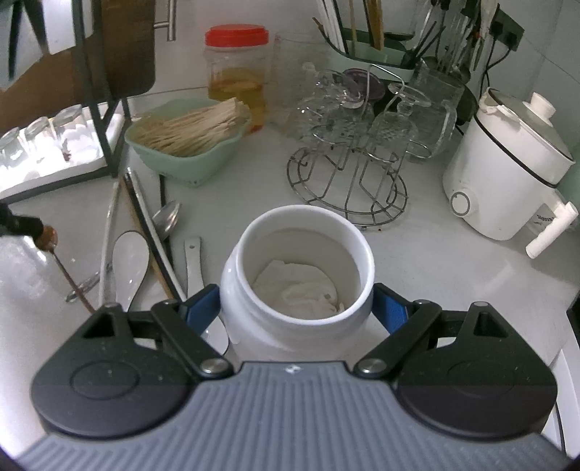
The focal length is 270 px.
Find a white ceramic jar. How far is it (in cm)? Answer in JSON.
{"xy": [313, 236], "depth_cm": 14.3}
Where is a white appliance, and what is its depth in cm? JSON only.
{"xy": [510, 161], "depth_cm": 24.6}
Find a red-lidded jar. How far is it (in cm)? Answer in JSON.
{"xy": [236, 49], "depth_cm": 30.3}
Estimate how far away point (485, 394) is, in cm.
3.7
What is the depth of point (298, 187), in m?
0.341
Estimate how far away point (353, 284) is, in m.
0.136
